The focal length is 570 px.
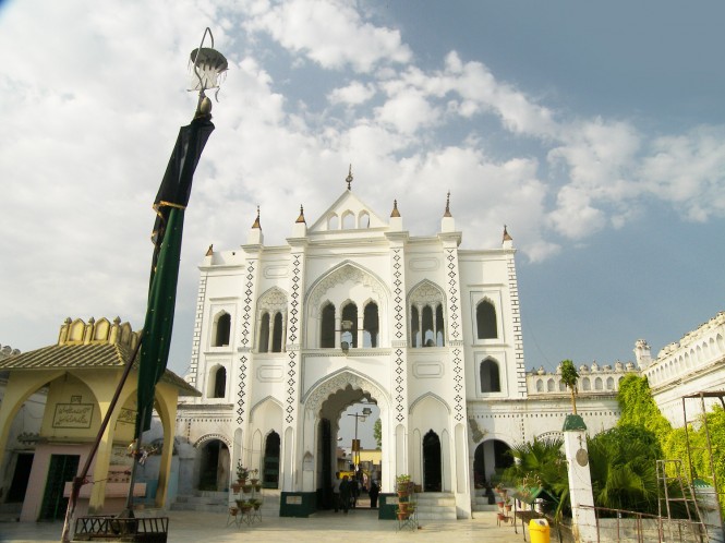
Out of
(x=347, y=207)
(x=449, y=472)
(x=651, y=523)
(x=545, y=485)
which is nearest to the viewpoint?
(x=651, y=523)

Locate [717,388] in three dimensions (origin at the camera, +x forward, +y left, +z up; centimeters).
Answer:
(1478, -917, -302)

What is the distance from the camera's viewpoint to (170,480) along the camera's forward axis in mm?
20500

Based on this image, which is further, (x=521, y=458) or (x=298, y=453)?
(x=298, y=453)

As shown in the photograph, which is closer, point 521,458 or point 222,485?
point 521,458

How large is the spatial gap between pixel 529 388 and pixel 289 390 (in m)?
8.87

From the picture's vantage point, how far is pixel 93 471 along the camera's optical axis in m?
14.4

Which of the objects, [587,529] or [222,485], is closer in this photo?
[587,529]

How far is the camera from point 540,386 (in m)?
21.2

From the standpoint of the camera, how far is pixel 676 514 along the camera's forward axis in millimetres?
11648

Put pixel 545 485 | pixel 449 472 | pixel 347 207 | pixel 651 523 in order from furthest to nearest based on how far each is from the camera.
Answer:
pixel 347 207 → pixel 449 472 → pixel 545 485 → pixel 651 523

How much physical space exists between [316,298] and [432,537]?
1045 centimetres

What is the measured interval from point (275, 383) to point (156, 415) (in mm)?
5242

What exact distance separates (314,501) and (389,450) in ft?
10.9

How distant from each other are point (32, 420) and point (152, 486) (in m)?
4.61

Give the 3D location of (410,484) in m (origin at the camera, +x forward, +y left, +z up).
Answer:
(18.42, -1.54, -6.85)

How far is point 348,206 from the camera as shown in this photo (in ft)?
76.6

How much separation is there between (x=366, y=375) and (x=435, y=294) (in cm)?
416

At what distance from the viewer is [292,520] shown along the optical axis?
17781mm

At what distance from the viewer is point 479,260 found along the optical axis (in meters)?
22.5

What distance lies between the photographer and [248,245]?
2298 cm

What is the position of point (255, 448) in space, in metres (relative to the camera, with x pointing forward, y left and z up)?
(20.88, 3.89, -6.45)

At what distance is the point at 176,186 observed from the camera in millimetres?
10422
